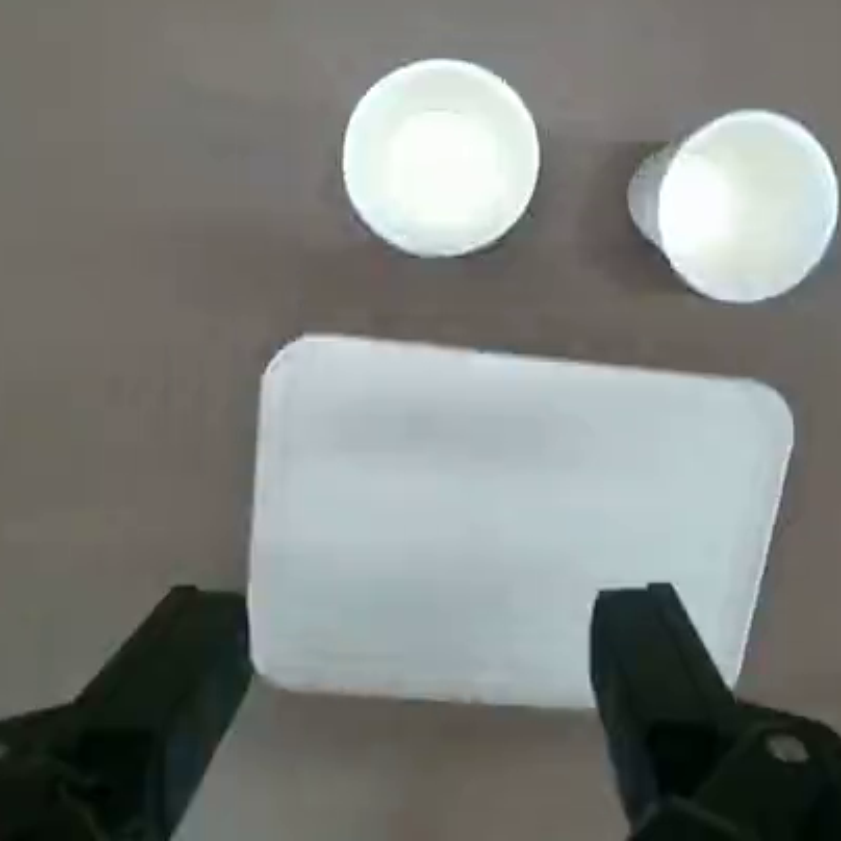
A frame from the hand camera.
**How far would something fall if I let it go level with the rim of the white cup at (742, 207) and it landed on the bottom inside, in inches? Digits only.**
4.1

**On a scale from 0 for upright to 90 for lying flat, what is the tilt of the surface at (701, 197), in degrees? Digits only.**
87

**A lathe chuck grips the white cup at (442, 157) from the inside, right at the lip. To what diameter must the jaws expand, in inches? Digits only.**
2.8

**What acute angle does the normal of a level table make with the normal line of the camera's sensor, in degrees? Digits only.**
18

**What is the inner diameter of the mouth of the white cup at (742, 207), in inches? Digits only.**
2.8

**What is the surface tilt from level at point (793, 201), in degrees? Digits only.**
87

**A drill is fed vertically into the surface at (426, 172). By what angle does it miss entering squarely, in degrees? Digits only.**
1

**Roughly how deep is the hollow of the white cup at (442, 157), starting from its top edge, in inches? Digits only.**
3.8

